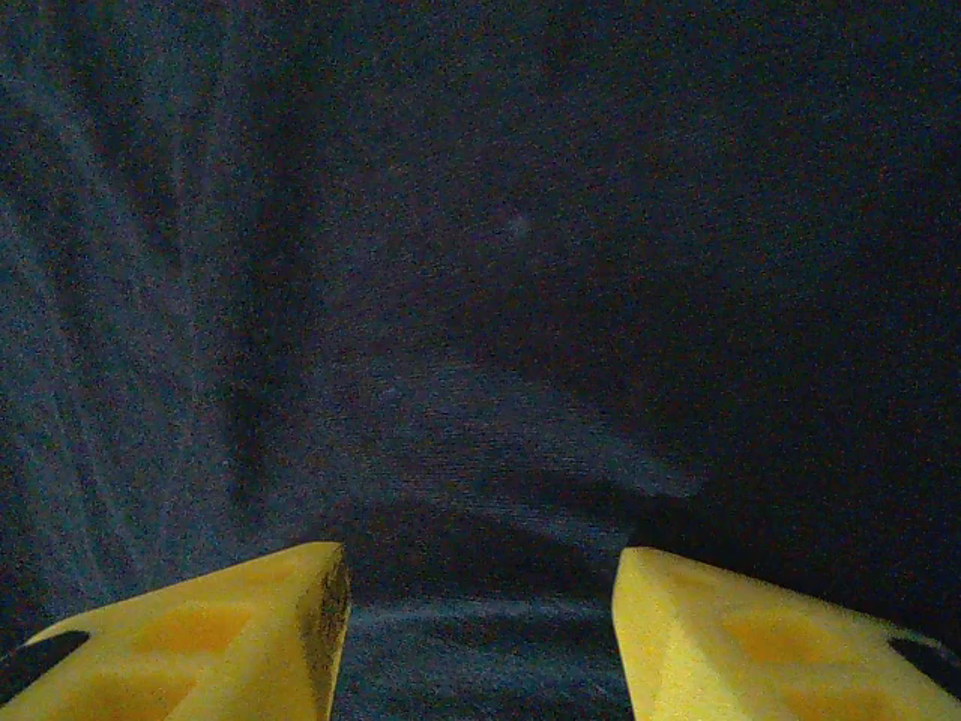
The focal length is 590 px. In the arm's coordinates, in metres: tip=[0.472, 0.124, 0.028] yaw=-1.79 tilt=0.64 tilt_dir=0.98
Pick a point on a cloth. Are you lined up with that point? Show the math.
Cloth: pixel (496, 452)
Going straight down, the gripper lands at: (516, 545)
Gap right in the image ≈ -0.004 m
Gap up in the image ≈ 0.017 m
Image right, in the arm's axes = (cos(yaw), sin(yaw)) = (cos(-1.79), sin(-1.79)) = (-0.217, -0.976)
Image up, in the arm's axes = (-sin(yaw), cos(yaw)) = (0.976, -0.217)
Move = gap right × image right + gap up × image up = -0.004 × (-0.217, -0.976) + 0.017 × (0.976, -0.217) = (0.017, 0.000) m
New position = tip + move = (0.472, 0.124) + (0.017, 0.000) = (0.489, 0.124) m
Distance to move = √(0.017² + 0.000²) = 0.017 m
Lined up (within 0.02 m)? 0.017 < 0.02, so yes
